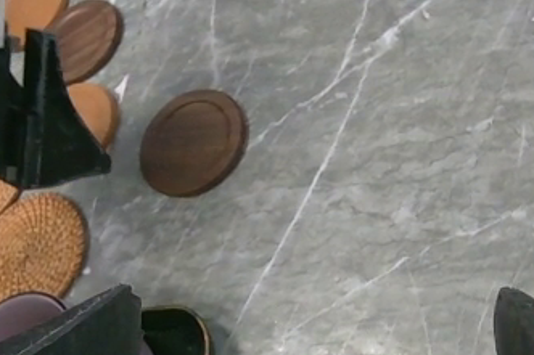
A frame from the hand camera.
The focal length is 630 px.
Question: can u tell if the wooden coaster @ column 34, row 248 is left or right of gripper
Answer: Left

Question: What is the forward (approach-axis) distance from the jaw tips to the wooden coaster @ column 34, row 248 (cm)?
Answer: Around 21.8 cm

